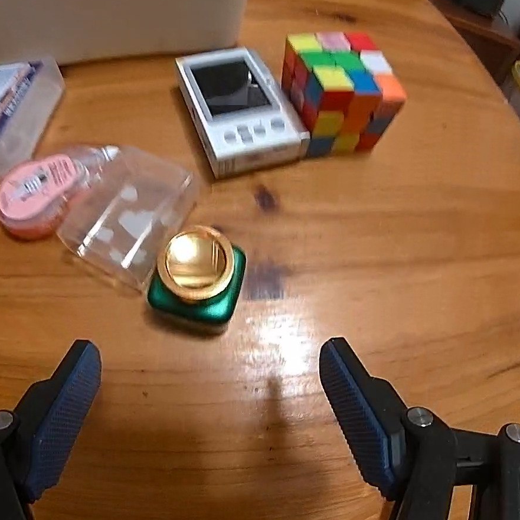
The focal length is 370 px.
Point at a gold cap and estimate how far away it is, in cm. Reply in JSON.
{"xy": [194, 264], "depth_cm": 13.9}
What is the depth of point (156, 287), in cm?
14.9
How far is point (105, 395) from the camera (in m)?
0.155
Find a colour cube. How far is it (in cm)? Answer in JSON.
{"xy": [342, 85], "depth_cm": 16.0}
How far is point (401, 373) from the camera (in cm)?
15.8
